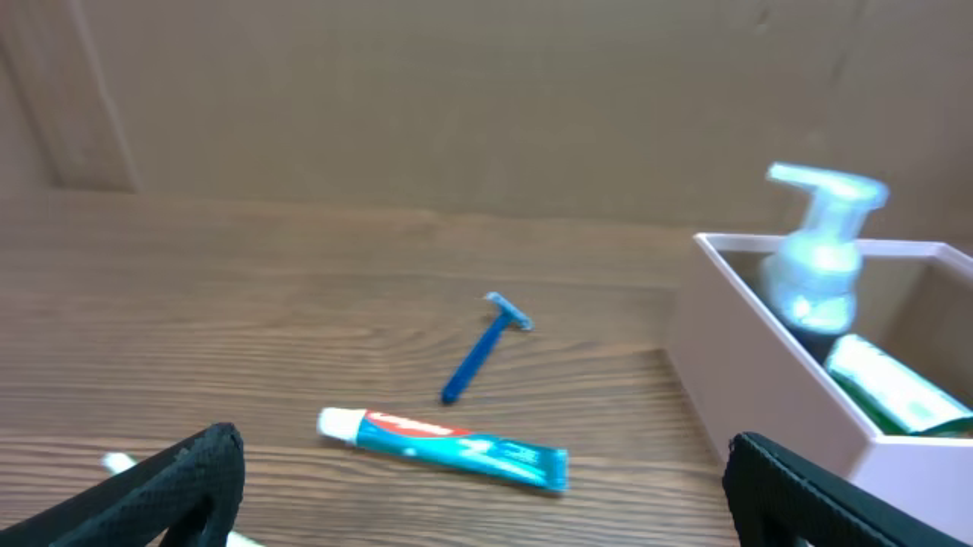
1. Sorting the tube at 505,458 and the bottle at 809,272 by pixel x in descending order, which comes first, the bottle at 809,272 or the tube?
The bottle
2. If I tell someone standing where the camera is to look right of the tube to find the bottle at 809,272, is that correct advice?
Yes
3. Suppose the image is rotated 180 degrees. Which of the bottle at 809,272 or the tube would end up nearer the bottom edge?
The bottle
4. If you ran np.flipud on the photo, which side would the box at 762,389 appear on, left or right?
Right
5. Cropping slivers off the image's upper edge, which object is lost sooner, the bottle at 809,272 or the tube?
The bottle
